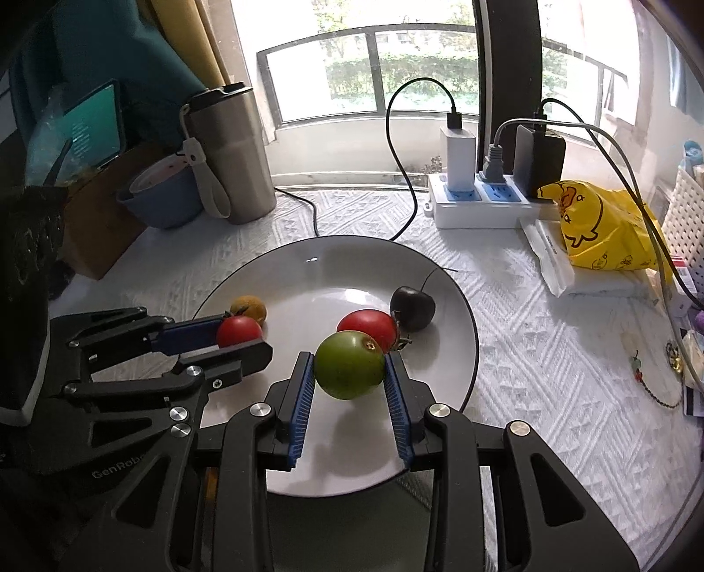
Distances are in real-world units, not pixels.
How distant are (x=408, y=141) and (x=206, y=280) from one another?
1.610 m

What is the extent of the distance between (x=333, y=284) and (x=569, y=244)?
0.191 m

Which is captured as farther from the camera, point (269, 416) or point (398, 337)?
point (398, 337)

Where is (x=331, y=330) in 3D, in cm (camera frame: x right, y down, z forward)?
(-1.1, 2.8, 17.6)

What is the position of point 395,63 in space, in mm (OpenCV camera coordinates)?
(286, -1365, 1210)

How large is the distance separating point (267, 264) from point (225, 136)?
0.150 meters

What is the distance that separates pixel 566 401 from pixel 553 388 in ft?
0.043

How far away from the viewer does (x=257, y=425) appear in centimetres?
7.0

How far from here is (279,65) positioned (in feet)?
4.423

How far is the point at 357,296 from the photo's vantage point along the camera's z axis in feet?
0.631

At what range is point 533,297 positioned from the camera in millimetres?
169

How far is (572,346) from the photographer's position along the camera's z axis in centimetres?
13.4

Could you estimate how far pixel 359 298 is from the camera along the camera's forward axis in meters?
0.191

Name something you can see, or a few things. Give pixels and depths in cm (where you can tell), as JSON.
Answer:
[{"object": "green round fruit", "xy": [350, 365], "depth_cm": 10.9}, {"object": "looped strap", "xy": [193, 152], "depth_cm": 21.9}, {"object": "tabletop", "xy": [550, 396], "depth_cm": 11.9}, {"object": "white power strip", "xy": [475, 207], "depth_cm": 21.9}, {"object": "yellow plastic bag", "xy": [598, 229]}, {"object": "blue bowl", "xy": [163, 198], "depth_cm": 27.4}]

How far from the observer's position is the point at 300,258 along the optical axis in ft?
0.681

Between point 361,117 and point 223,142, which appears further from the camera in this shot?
point 361,117

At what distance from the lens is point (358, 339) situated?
11.6 centimetres
